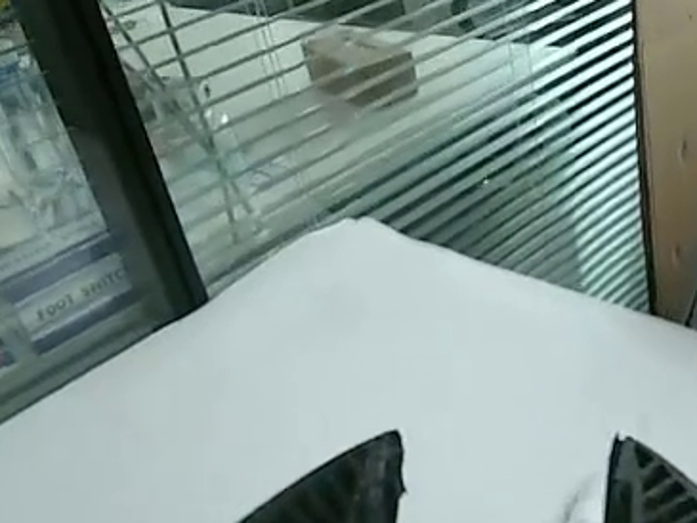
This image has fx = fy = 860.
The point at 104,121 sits 76 centimetres from the camera.
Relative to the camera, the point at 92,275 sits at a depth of 78 centimetres.
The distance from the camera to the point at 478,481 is 49 centimetres.
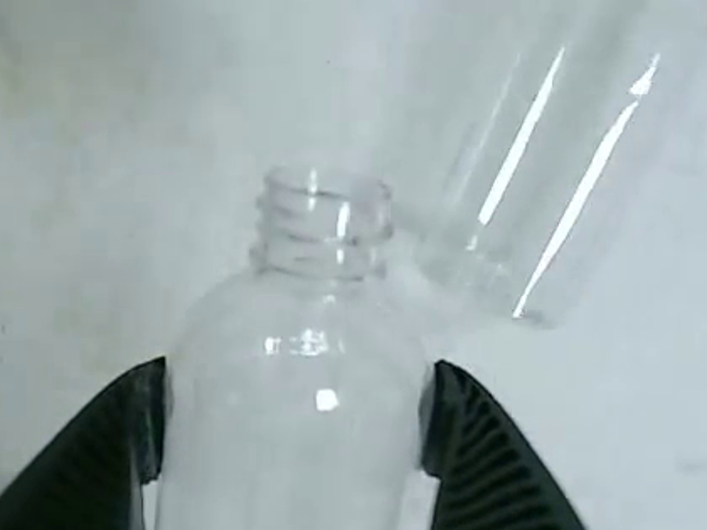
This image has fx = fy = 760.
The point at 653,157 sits 21 centimetres from the camera.
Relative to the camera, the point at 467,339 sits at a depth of 23 centimetres.
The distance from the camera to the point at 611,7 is 20 centimetres.
